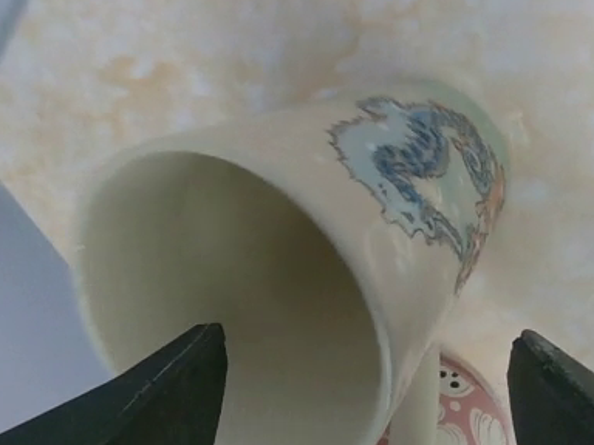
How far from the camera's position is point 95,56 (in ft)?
1.123

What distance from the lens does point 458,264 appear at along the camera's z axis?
18.0cm

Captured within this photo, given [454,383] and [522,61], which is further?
[454,383]

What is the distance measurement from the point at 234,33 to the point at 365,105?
0.121 m

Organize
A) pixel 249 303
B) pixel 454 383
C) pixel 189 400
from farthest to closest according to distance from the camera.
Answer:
1. pixel 454 383
2. pixel 249 303
3. pixel 189 400

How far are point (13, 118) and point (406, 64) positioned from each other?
0.241 m

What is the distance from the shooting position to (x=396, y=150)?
0.174 meters

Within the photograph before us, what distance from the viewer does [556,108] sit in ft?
0.766

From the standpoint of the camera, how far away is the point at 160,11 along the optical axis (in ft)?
1.023

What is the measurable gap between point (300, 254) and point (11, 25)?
22.3cm

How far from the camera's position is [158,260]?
19.7 cm

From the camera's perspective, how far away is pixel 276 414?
18.8 cm

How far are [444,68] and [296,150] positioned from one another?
0.125 meters

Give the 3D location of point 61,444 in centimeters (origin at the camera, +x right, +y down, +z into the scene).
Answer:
(-2.9, 2.7, 8.4)

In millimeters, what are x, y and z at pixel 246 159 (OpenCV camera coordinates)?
(-10, -12, 137)

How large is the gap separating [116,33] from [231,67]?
66mm

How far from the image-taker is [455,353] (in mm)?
291

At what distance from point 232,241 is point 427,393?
8.8 cm

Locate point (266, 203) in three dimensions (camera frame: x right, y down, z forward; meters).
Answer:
(-0.010, -0.007, 0.238)

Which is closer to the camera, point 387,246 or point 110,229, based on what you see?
point 387,246

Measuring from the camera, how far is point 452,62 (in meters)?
0.248

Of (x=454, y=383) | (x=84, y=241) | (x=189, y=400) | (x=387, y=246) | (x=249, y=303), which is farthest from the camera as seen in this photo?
(x=454, y=383)
